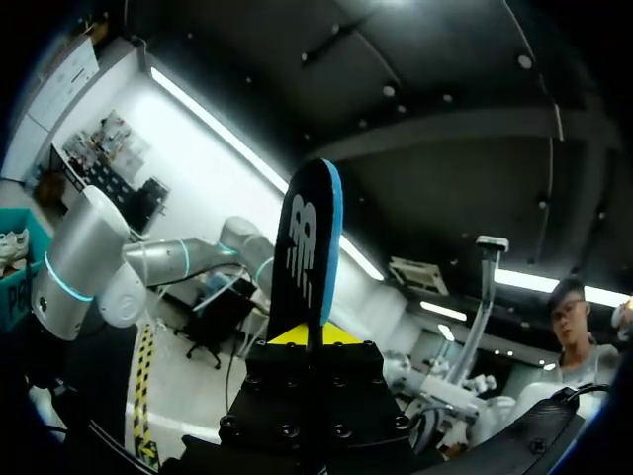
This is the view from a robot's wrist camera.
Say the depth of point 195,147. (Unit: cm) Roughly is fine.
242
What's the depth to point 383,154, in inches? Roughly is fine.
95
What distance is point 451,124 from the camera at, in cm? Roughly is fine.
119
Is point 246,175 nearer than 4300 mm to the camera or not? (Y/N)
Y
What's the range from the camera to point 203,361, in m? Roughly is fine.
1.76
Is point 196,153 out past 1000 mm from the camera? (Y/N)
Y
